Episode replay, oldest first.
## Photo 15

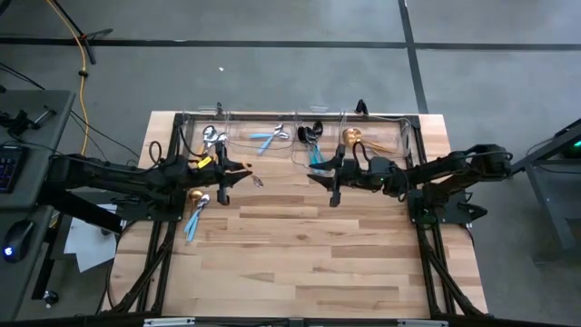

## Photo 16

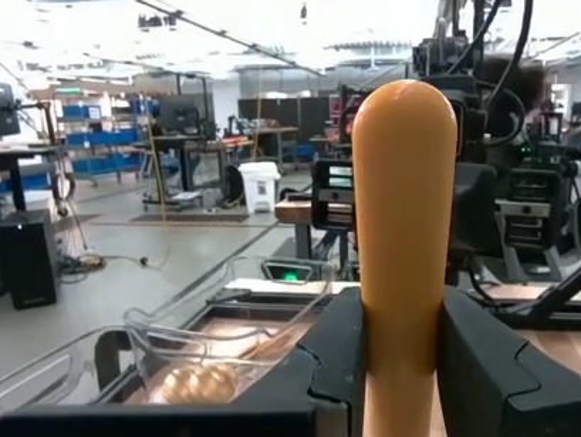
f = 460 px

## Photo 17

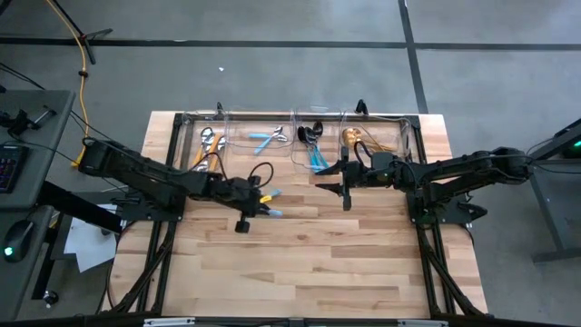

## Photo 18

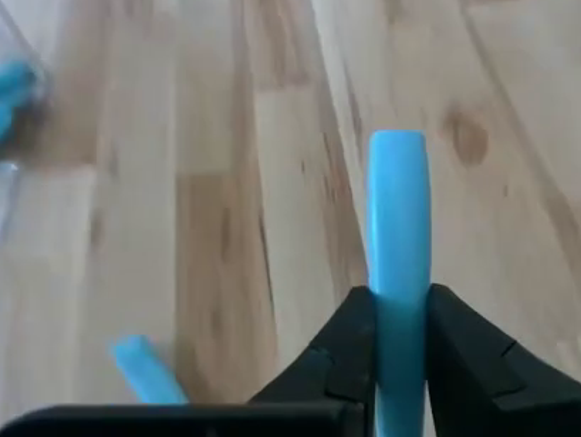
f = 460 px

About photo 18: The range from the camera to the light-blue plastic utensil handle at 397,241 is 0.09 metres.
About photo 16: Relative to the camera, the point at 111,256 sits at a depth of 4.13 metres.
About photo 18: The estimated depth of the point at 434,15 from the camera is 0.29 metres.
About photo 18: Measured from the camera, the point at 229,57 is 0.29 metres away.
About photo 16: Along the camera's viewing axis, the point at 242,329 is 0.72 metres out.
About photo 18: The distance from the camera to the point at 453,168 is 0.23 metres.
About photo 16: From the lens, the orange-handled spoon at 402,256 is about 0.08 metres away.
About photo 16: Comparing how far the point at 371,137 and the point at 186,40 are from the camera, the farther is the point at 186,40.
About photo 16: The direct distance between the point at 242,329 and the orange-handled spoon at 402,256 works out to 0.66 metres.
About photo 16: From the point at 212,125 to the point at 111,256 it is 2.18 metres.
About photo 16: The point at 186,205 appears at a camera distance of 5.65 metres.
